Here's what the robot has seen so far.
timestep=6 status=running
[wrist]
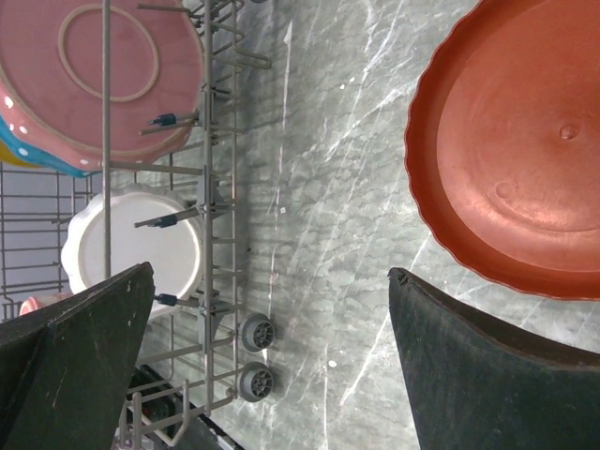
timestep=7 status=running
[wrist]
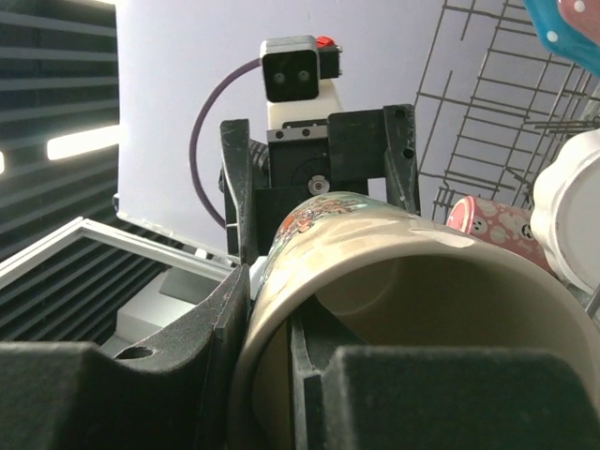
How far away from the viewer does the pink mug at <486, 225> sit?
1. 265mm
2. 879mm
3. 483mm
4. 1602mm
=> 3. 483mm
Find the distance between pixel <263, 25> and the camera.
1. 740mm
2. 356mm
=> 1. 740mm
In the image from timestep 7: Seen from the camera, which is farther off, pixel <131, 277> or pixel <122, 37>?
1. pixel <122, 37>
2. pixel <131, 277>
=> 2. pixel <131, 277>
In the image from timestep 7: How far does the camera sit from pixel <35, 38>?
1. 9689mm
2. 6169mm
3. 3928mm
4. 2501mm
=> 4. 2501mm
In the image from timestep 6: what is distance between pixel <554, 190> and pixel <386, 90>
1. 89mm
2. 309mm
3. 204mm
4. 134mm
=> 4. 134mm
